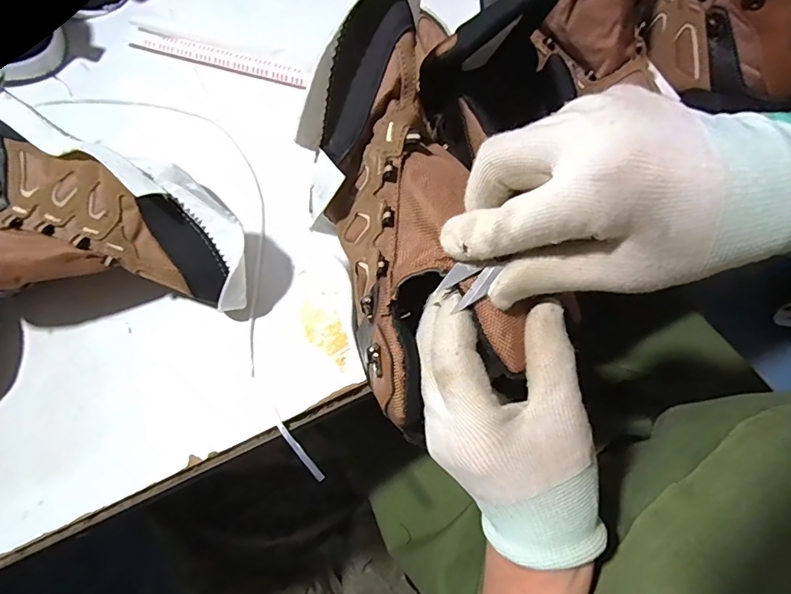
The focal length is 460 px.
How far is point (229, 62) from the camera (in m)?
0.478
